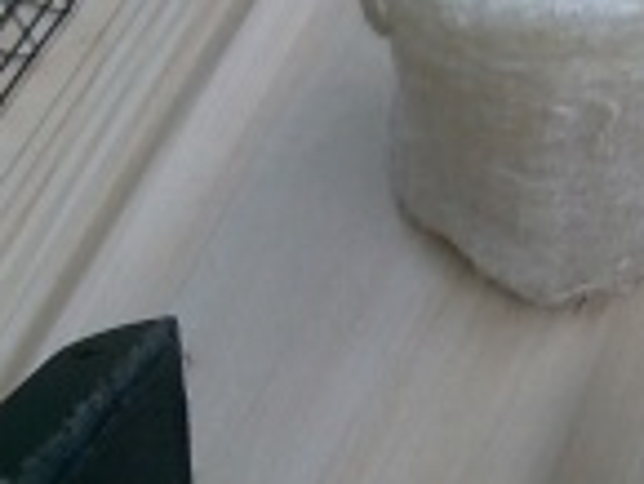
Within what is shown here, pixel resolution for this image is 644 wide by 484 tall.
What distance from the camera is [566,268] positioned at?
0.168 metres

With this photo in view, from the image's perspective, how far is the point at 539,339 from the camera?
0.186m

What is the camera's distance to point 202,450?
0.611ft

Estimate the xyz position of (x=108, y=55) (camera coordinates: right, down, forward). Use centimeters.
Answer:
(-4.6, -4.1, 22.9)

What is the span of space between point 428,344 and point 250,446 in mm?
39

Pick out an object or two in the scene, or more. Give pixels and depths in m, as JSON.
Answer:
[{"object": "loofah", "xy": [566, 28], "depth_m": 0.119}]

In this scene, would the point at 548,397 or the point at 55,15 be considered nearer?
the point at 548,397

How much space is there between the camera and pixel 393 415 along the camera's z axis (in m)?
0.184

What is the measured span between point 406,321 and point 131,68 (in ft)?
0.286

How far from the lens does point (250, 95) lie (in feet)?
0.720

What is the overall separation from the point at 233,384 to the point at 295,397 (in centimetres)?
1.3

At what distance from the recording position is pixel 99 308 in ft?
0.663

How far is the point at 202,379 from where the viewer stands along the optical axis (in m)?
0.192

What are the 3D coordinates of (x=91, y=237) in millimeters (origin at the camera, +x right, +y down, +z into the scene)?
(-47, 0, 209)

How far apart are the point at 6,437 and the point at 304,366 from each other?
0.115 meters

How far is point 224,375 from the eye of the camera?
0.192 metres

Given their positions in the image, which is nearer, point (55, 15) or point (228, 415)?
point (228, 415)

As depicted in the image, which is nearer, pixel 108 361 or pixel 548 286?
pixel 108 361
